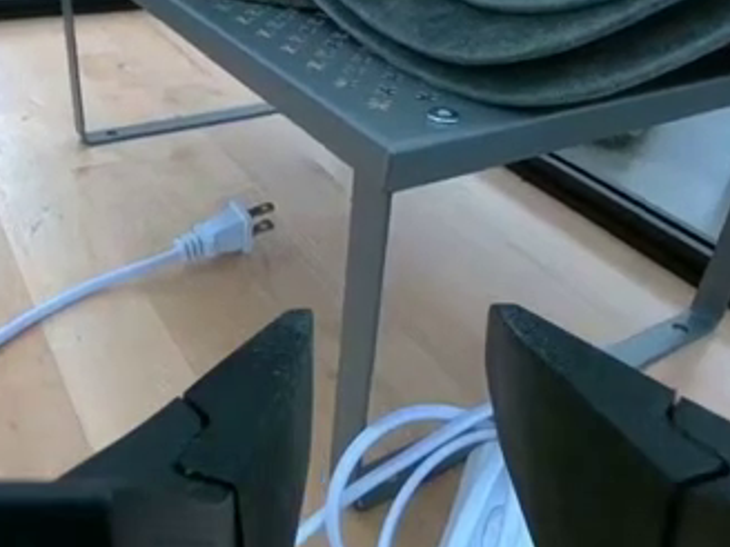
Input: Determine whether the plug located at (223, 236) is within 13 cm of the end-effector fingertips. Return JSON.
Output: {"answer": false}
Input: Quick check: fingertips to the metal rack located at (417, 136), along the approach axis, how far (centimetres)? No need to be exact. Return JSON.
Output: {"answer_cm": 8}
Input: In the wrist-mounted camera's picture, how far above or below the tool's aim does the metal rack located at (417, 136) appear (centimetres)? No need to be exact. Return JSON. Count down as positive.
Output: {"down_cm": -1}
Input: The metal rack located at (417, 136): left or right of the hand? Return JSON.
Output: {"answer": "right"}
